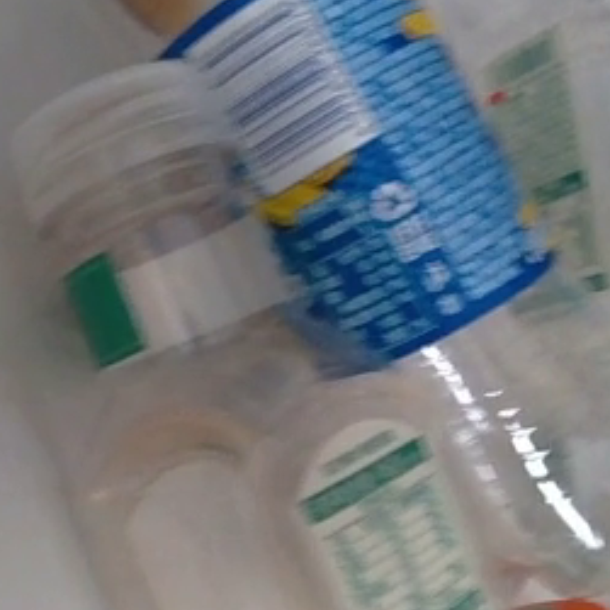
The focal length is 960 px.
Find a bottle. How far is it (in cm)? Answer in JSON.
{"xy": [283, 509], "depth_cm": 15.0}
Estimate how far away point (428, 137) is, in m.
0.179
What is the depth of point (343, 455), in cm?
15.5
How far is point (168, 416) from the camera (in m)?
0.205
